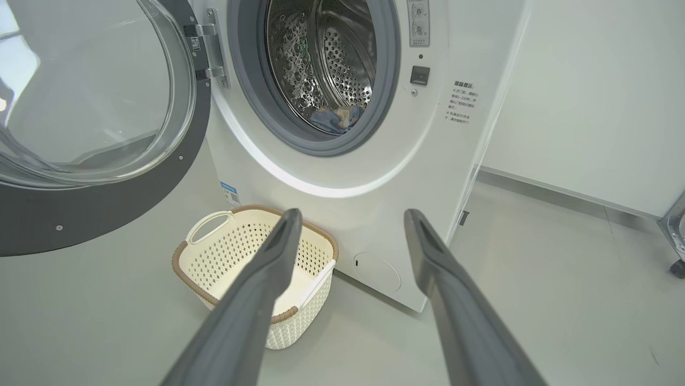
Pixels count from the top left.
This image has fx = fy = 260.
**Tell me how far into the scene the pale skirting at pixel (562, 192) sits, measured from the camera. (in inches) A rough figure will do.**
34 in

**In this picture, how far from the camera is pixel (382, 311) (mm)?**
547 mm

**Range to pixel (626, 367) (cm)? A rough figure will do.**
46 cm

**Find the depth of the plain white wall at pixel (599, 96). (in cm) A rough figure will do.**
68 cm

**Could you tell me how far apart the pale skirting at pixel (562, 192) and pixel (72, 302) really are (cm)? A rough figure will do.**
136 cm

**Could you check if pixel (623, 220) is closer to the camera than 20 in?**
no

